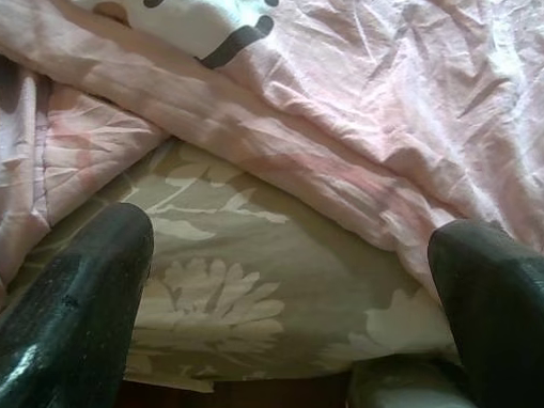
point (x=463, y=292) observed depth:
9 cm
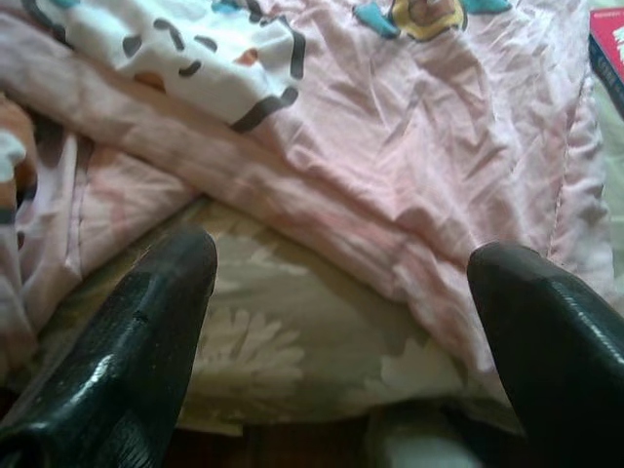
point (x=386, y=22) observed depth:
31 cm
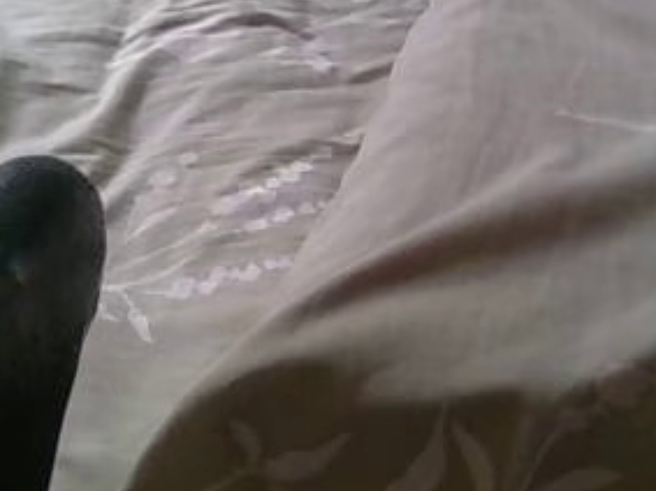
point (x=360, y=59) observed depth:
60 cm
